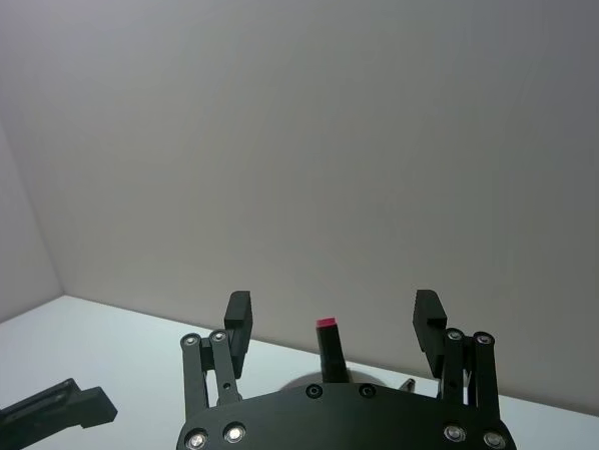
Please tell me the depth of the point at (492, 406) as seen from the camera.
0.121 metres
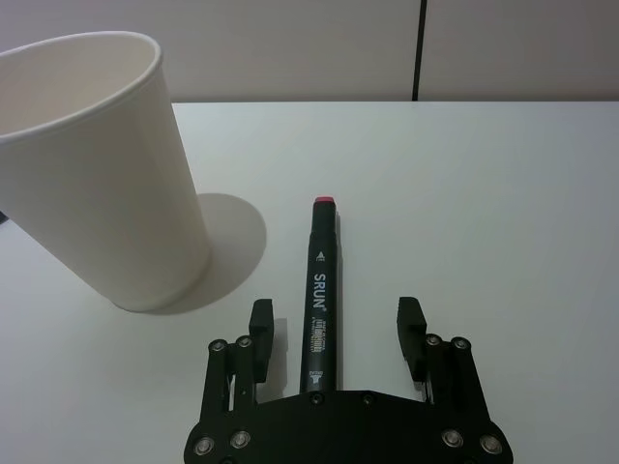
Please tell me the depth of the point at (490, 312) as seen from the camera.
0.177 metres
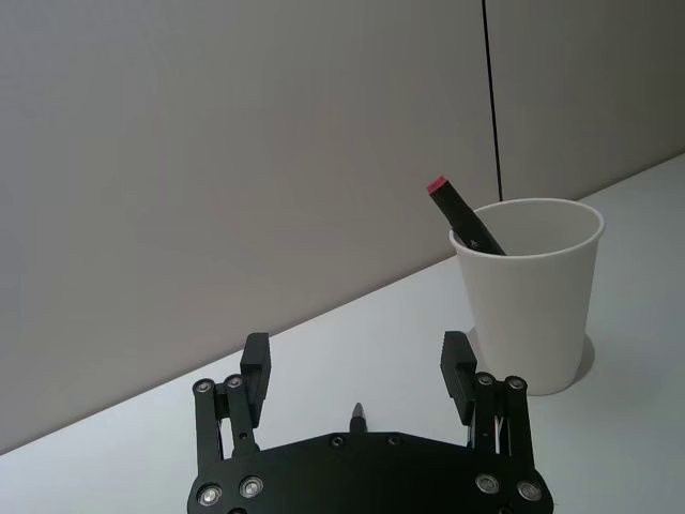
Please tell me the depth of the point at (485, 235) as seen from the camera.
0.272 metres
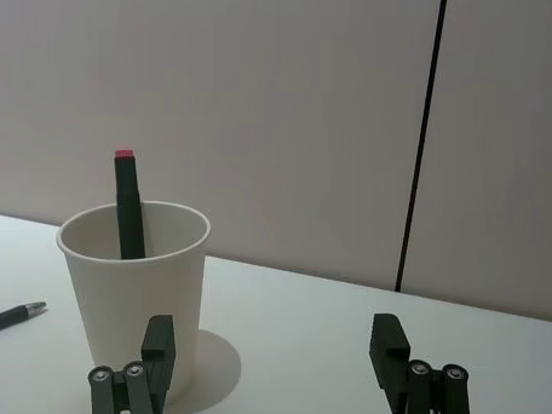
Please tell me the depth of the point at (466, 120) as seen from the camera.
0.380 metres
